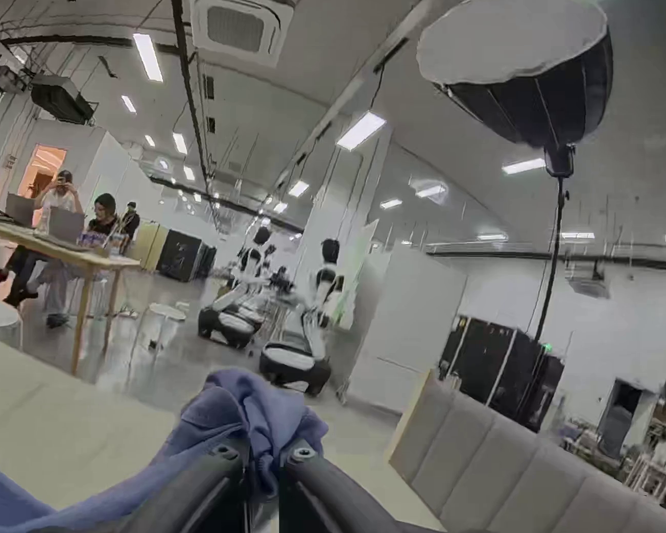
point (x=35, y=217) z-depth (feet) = 4
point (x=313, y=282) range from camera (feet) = 9
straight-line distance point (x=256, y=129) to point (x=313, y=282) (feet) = 20
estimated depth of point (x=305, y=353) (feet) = 9
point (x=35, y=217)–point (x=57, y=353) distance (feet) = 3
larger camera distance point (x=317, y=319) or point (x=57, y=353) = point (x=317, y=319)
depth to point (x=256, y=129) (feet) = 24
